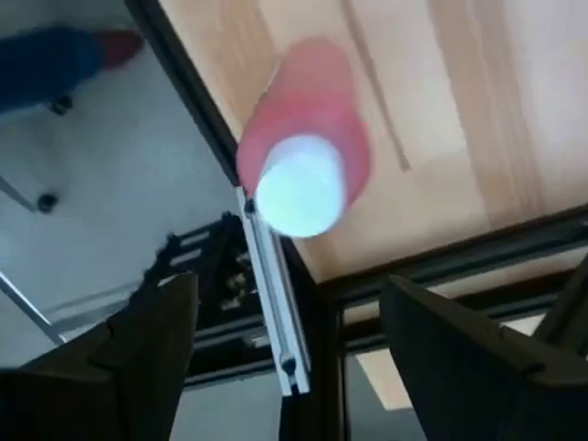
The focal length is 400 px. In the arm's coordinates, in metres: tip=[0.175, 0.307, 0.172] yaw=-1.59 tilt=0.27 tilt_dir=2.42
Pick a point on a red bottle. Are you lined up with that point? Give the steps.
Red bottle: at (303, 154)
Going straight down, the gripper lands at: (299, 239)
Offset right in the picture: about -0.002 m
Offset up in the picture: about 0.028 m
Picture right, in the arm's axes = (cos(yaw), sin(yaw)) = (cos(-1.59), sin(-1.59)) = (-0.019, -1.000)
Picture up, in the arm's axes = (-sin(yaw), cos(yaw)) = (1.000, -0.019)
Move = offset right * picture right + offset up * picture up = -0.002 * (-0.019, -1.000) + 0.028 * (1.000, -0.019) = (0.028, 0.001) m
New position = tip + move = (0.175, 0.307) + (0.028, 0.001) = (0.203, 0.308) m
Length of the move = sqrt(0.028^2 + 0.001^2) = 0.028 m
Lined up (within 0.02 m)? 0.028 >= 0.02, so no
